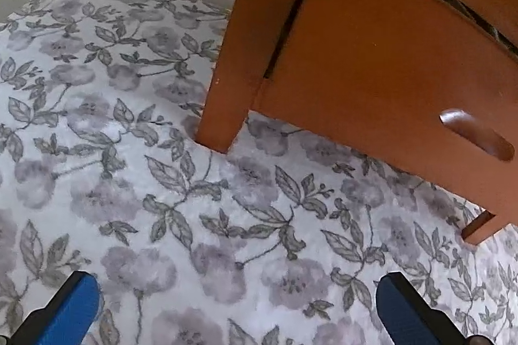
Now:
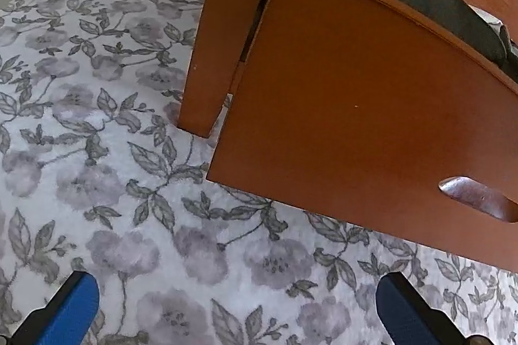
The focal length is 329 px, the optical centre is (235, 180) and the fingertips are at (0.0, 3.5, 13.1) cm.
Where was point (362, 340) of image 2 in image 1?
out of view
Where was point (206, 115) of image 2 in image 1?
[227, 129]
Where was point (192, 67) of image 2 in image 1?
[215, 81]
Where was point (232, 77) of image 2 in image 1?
[255, 92]
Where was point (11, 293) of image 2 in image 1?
[22, 307]
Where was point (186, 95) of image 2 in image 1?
[206, 109]
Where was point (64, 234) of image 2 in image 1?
[79, 249]
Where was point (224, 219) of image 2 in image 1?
[242, 237]
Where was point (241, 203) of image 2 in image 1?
[259, 221]
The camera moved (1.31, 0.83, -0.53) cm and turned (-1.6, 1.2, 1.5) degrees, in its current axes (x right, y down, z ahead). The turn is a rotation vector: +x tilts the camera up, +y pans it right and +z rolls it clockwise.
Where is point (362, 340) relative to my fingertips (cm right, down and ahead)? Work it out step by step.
Match in image 1: out of view, so can't triangulate
Estimated depth ≈ 30.3 cm
Right of the camera ≈ 13.5 cm
Down from the camera ≈ 17.1 cm
From the fingertips = (right, down, depth) − fingertips = (13.5, 17.1, 30.3) − (0.0, 3.5, 13.1) = (13.5, 13.6, 17.2) cm
Between the fingers? no
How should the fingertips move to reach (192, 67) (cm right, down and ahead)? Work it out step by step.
Match in image 1: (215, 81)
Lens distortion: too large to triangulate
Estimated depth ≈ 31.1 cm
Right of the camera ≈ -4.3 cm
Down from the camera ≈ -11.3 cm
From the fingertips = (right, down, depth) − fingertips = (-4.3, -11.3, 31.1) − (0.0, 3.5, 13.1) = (-4.3, -14.8, 18.0) cm
Between the fingers? no
